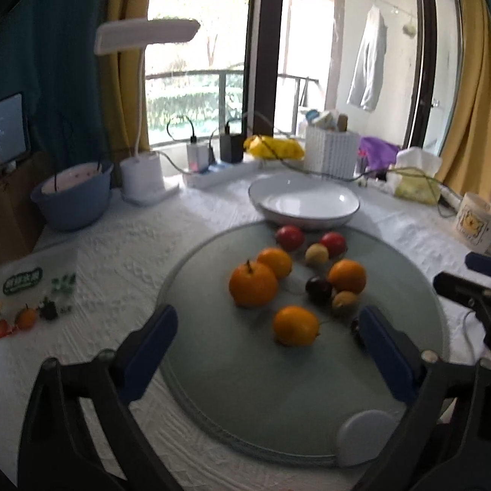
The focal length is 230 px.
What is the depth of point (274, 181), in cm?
41.2
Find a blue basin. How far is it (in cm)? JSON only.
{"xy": [73, 200], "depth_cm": 24.9}
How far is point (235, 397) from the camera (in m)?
0.142
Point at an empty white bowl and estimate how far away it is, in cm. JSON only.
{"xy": [306, 206], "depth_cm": 37.4}
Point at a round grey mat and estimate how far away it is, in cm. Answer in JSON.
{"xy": [238, 378], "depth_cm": 15.5}
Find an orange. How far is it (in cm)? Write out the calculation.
Position in the image: (295, 326)
Edge pixels: (272, 325), (320, 325)
Size in the image = 320 - 272 = 48 px
Real size ~ 3.8 cm
Depth = focal length * real size / size in the image = 230 * 3.8 / 48 = 18.2 cm
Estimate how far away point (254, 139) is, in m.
0.535
